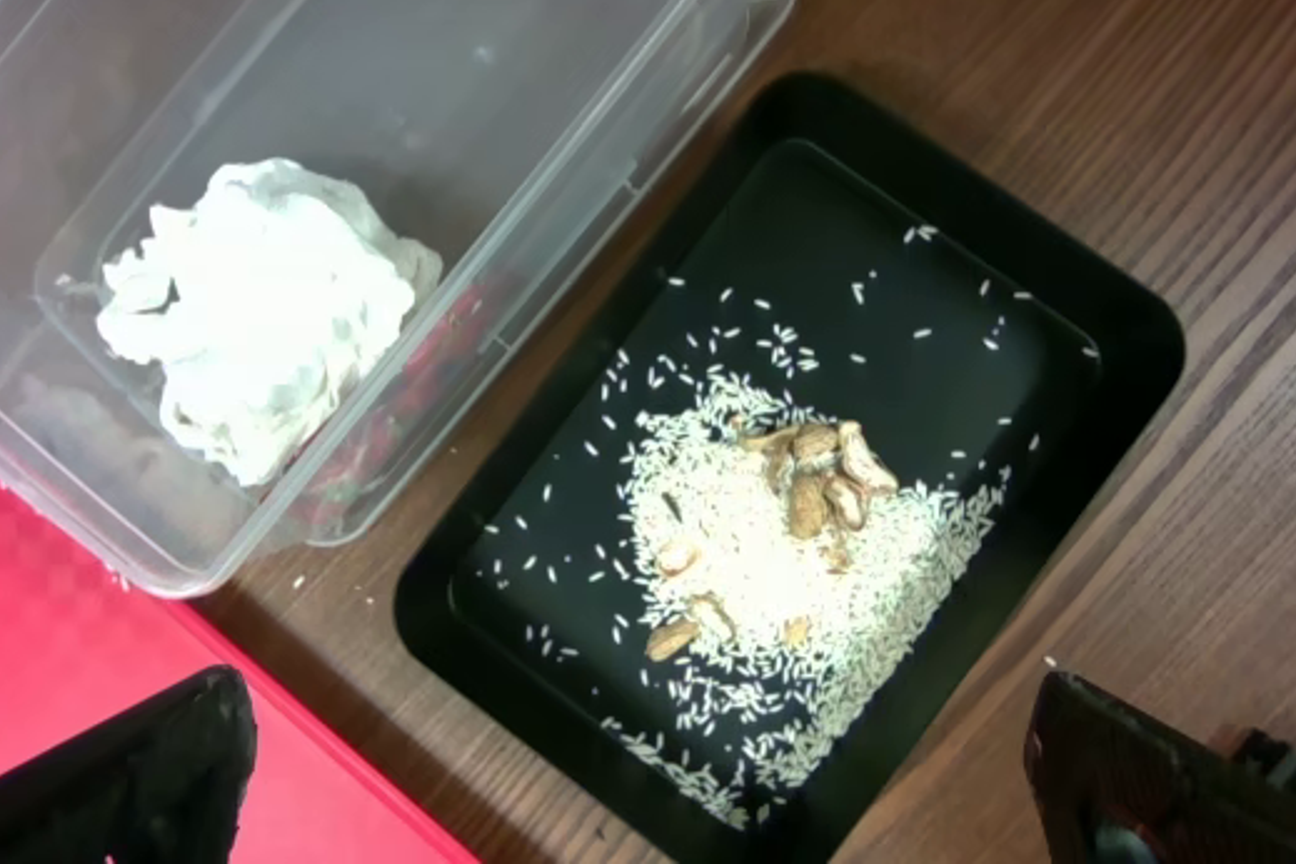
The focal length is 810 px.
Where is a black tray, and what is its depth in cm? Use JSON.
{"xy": [827, 178], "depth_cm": 33.7}
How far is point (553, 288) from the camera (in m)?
0.341
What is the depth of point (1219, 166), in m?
0.331
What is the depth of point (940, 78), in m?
0.340
